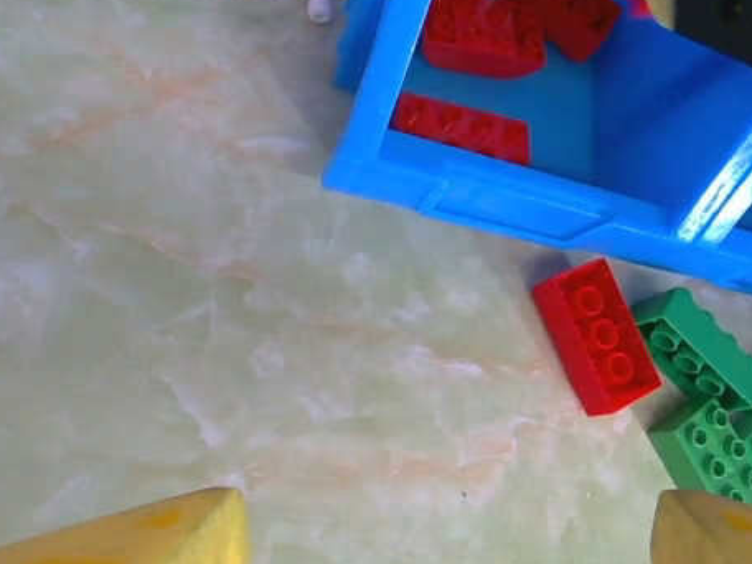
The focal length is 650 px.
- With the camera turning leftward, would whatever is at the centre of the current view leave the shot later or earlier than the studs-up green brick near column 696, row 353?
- later
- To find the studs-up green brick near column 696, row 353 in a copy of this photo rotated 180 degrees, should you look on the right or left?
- left
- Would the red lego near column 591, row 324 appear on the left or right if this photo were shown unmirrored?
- right
